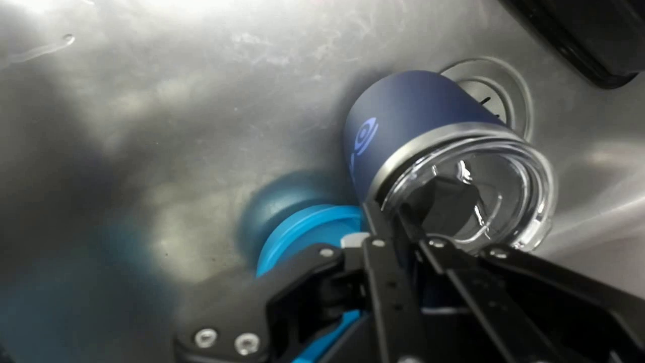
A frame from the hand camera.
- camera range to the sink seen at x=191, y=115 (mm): 228
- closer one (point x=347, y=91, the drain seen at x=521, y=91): point x=347, y=91
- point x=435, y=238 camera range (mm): 132
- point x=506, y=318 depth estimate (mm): 83
